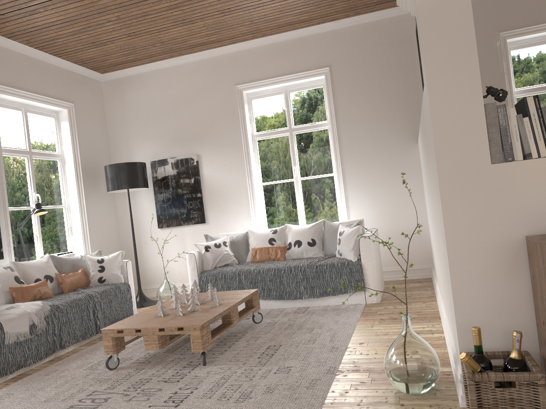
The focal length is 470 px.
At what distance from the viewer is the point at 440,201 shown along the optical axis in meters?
2.24

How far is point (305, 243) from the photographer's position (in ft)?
16.3

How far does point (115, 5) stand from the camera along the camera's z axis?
4.49 meters

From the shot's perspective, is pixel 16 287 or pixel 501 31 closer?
pixel 16 287

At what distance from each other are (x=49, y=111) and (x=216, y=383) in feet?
14.3

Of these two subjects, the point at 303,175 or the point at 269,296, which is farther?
the point at 303,175

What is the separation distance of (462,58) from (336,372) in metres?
1.83

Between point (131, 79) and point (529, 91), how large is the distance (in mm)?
4915

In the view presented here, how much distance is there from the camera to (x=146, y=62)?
6.17 metres

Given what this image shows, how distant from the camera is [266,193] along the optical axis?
6.12 m

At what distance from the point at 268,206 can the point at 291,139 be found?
0.92 metres

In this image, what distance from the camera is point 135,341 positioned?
4.05m

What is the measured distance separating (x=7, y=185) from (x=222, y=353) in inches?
128

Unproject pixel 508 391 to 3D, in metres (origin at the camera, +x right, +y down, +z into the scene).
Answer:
(0.90, 0.71, 1.80)

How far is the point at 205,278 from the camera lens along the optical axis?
4892mm

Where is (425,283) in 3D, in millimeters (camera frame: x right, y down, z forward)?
(1640, 850, 5076)

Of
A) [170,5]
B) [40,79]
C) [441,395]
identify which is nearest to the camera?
[441,395]

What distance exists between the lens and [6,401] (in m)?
2.93

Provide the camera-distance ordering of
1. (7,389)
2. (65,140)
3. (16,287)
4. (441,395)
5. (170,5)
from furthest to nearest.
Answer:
(65,140)
(170,5)
(16,287)
(7,389)
(441,395)

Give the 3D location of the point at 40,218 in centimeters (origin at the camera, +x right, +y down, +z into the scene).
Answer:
(-268, 16, 546)

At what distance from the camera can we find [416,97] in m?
5.37

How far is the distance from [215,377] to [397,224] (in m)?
3.23

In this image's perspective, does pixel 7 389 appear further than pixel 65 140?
No
